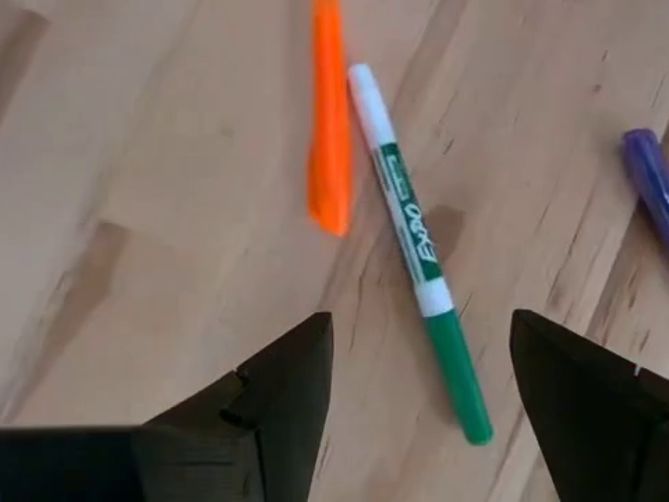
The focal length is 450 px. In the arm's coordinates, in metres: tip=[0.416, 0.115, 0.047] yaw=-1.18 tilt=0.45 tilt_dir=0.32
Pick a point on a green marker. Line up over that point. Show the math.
Green marker: at (418, 274)
Going straight down, the gripper lands at: (407, 317)
Gap right in the picture ≈ 0.003 m
Gap up in the picture ≈ 0.016 m
Picture right, in the arm's axes = (cos(yaw), sin(yaw)) = (cos(-1.18), sin(-1.18)) = (0.381, -0.925)
Picture up, in the arm's axes = (-sin(yaw), cos(yaw)) = (0.925, 0.381)
Move = gap right * picture right + gap up * picture up = 0.003 * (0.381, -0.925) + 0.016 * (0.925, 0.381) = (0.016, 0.003) m
Goal = tip + move = (0.416, 0.115) + (0.016, 0.003) = (0.432, 0.118) m
Distance to move = sqrt(0.016^2 + 0.003^2) = 0.016 m
Already lined up (within 0.02 m)? 0.016 < 0.02, so yes
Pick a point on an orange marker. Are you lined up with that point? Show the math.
Orange marker: at (329, 119)
Going straight down, the gripper lands at: (407, 317)
Gap right in the picture ≈ -0.028 m
Gap up in the picture ≈ 0.068 m
Picture right, in the arm's axes = (cos(yaw), sin(yaw)) = (cos(-1.18), sin(-1.18)) = (0.381, -0.925)
Picture up, in the arm's axes = (-sin(yaw), cos(yaw)) = (0.925, 0.381)
Move = gap right * picture right + gap up * picture up = -0.028 * (0.381, -0.925) + 0.068 * (0.925, 0.381) = (0.052, 0.052) m
Goal = tip + move = (0.416, 0.115) + (0.052, 0.052) = (0.468, 0.167) m
Distance to move = sqrt(0.052^2 + 0.052^2) = 0.074 m
Lined up (within 0.02 m)? 0.074 >= 0.02, so no
